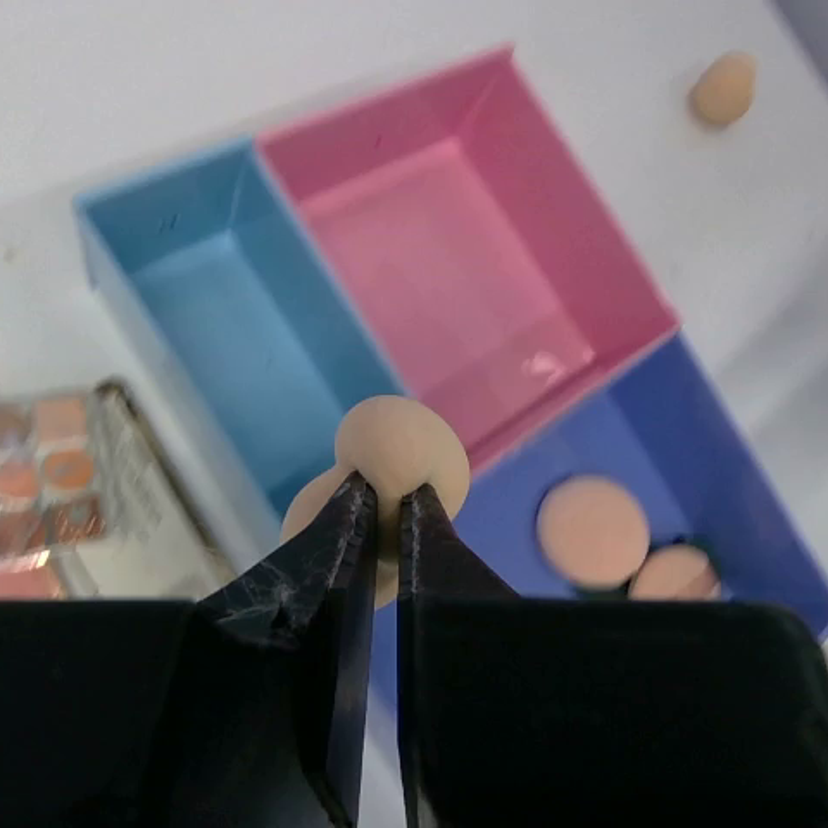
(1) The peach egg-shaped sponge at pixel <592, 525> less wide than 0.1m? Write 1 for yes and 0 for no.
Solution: 1
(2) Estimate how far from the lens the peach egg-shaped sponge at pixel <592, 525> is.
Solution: 13.9in
